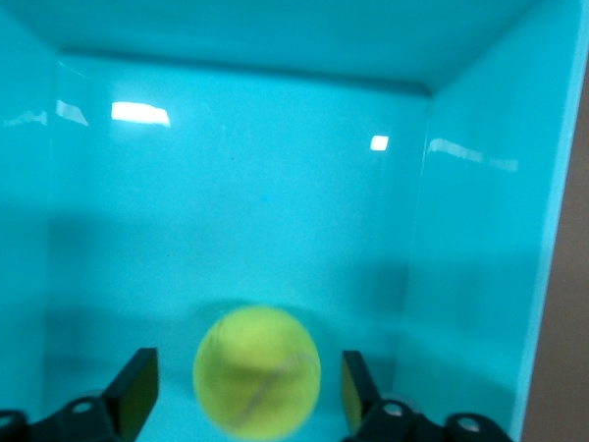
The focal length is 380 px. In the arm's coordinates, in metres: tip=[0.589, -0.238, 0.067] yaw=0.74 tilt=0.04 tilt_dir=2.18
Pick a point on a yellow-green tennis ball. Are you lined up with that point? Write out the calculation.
Yellow-green tennis ball: pixel (256, 364)
Going straight down, the gripper lands at: (255, 334)
Error right in the picture ≈ 0.001 m
Error up in the picture ≈ -0.013 m
Picture right, in the arm's axes = (cos(yaw), sin(yaw)) = (cos(0.74), sin(0.74)) = (0.738, 0.674)
Picture up, in the arm's axes = (-sin(yaw), cos(yaw)) = (-0.674, 0.738)
Move = error right × picture right + error up × picture up = 0.001 × (0.738, 0.674) + (-0.013) × (-0.674, 0.738) = (0.010, -0.009) m
Target = tip + move = (0.589, -0.238) + (0.010, -0.009) = (0.599, -0.247) m
Distance to move = √(0.010² + (-0.009)²) = 0.013 m
Lined up (within 0.02 m)? 0.013 < 0.02, so yes
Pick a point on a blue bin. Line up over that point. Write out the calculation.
Blue bin: pixel (341, 158)
Going straight down, the gripper lands at: (255, 334)
Error right in the picture ≈ 0.050 m
Error up in the picture ≈ 0.094 m
Picture right, in the arm's axes = (cos(yaw), sin(yaw)) = (cos(0.74), sin(0.74)) = (0.738, 0.674)
Picture up, in the arm's axes = (-sin(yaw), cos(yaw)) = (-0.674, 0.738)
Move = error right × picture right + error up × picture up = 0.050 × (0.738, 0.674) + 0.094 × (-0.674, 0.738) = (-0.026, 0.103) m
Target = tip + move = (0.589, -0.238) + (-0.026, 0.103) = (0.563, -0.135) m
Distance to move = √((-0.026)² + 0.103²) = 0.106 m
Already lined up (within 0.02 m)? 0.106 ≥ 0.02, so no
